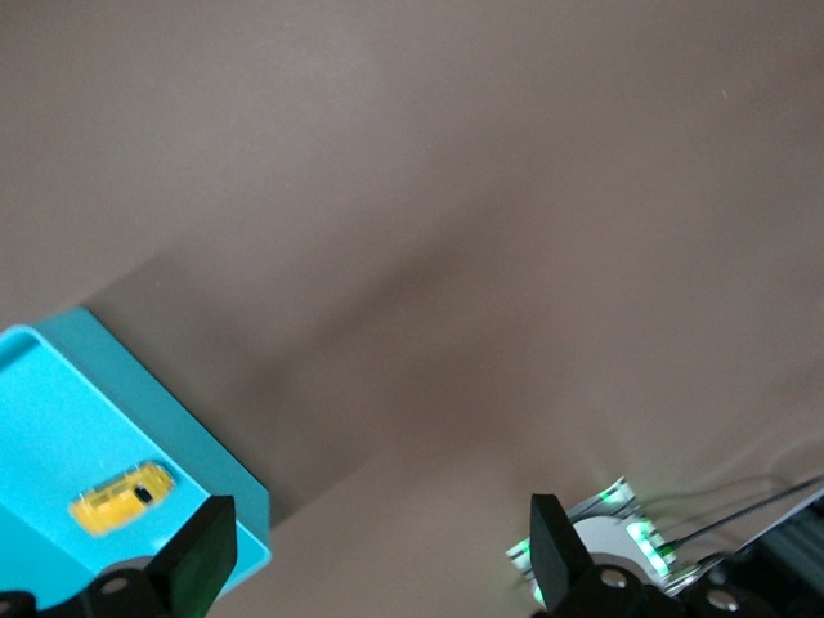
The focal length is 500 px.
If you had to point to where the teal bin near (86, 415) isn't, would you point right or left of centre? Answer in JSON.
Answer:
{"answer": "right"}
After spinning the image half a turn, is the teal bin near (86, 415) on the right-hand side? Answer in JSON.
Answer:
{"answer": "yes"}
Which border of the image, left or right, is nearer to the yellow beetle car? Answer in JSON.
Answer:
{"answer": "left"}
